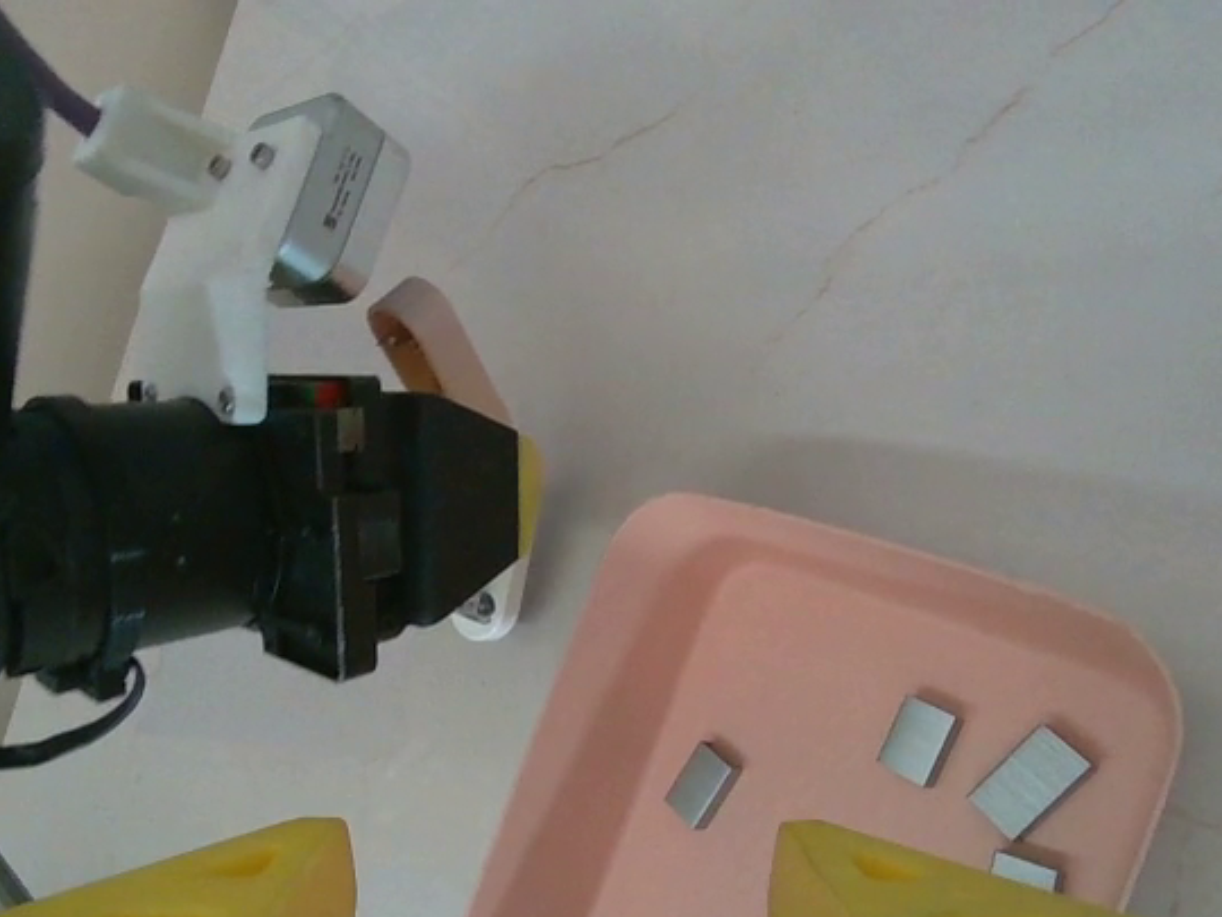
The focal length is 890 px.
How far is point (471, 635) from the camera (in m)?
0.30
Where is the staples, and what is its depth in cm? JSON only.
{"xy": [919, 739], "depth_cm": 20.4}
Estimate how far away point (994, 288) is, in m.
0.22
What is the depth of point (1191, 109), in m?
0.20
